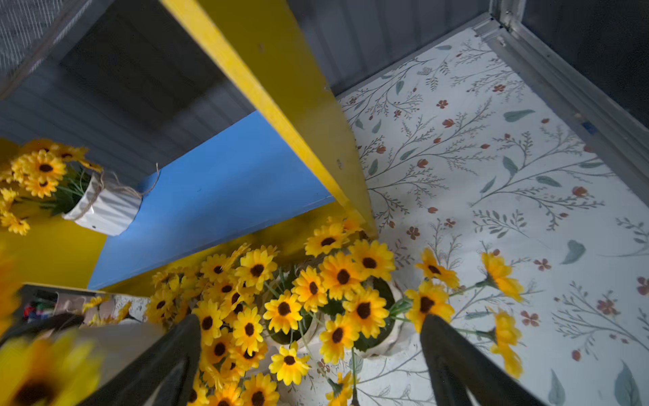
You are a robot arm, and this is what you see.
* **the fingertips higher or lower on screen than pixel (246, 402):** higher
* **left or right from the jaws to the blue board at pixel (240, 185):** left
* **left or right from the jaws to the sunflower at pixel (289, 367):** left
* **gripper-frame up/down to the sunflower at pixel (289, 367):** 13.5 centimeters down
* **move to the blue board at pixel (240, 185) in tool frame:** 10.6 centimeters left, 3.7 centimeters down, 22.7 centimeters forward
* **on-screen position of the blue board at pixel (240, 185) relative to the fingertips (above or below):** above
